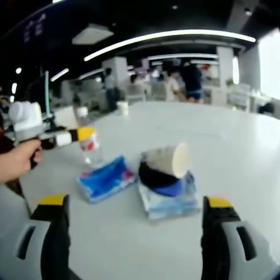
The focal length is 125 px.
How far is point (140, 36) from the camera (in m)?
2.941
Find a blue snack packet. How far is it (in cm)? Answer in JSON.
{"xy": [107, 178], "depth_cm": 28.5}
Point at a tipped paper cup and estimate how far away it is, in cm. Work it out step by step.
Pixel: (166, 160)
Edge pixels: (164, 147), (170, 175)
Size in the image = √((170 − 164)² + (175 − 147)²) = 29 px
Real size ≈ 5.8 cm
Depth = focal length × real size / size in the image = 125 × 5.8 / 29 = 25.0 cm
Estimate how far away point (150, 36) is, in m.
2.926
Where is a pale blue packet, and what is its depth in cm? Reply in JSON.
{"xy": [168, 201], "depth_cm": 21.9}
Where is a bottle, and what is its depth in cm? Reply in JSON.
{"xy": [91, 146], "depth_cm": 30.6}
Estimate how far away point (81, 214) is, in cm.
21.6
